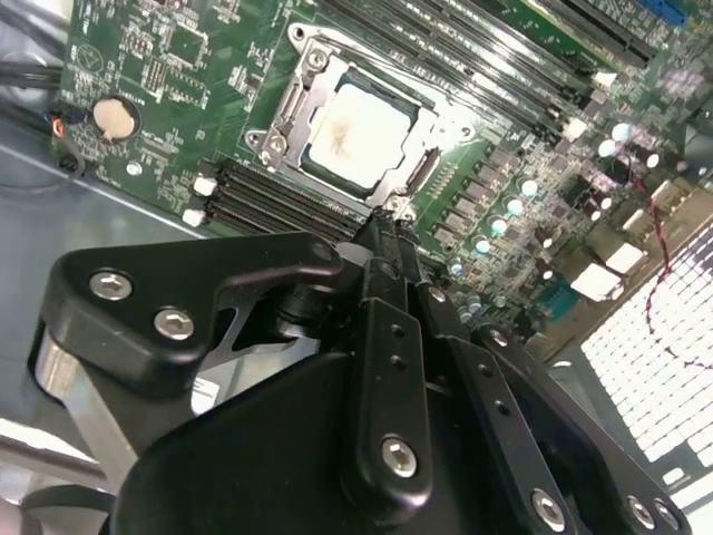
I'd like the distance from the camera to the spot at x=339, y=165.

22.8 cm

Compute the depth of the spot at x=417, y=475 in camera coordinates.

6.2 cm

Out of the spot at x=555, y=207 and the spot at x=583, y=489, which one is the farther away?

The spot at x=555, y=207

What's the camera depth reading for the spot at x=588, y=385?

23.3 cm

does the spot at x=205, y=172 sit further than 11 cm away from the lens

Yes

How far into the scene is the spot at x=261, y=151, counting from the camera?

23.0 cm

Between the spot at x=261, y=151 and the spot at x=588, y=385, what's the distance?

21.2 cm

